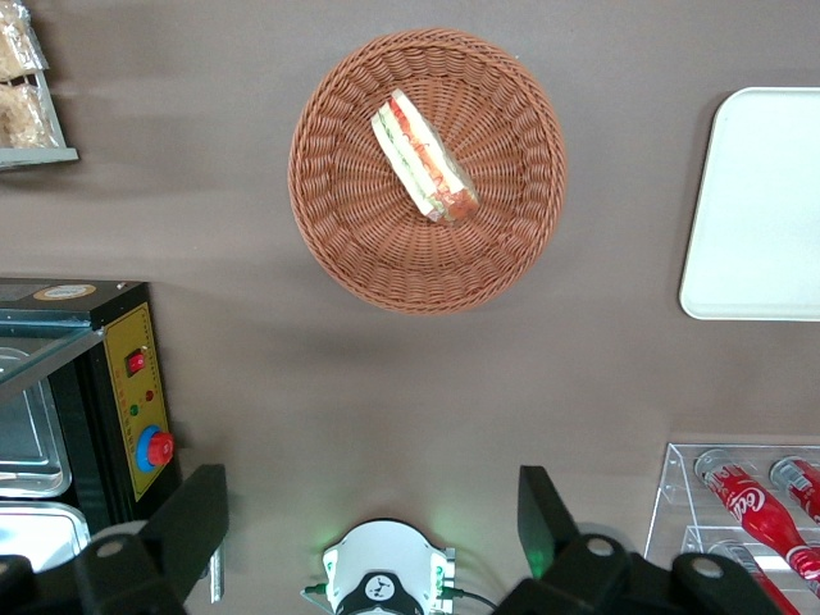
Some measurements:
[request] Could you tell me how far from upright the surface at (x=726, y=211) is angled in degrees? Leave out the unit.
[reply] 90
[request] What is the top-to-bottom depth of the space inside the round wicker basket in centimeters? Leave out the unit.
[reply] 4.7
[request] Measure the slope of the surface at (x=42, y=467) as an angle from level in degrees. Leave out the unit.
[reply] 12
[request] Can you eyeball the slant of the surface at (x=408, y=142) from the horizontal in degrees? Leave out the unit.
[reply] 45
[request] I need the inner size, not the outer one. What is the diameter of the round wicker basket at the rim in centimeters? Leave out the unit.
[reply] 27.4
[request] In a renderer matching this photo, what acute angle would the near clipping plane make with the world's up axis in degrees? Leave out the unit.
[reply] 71
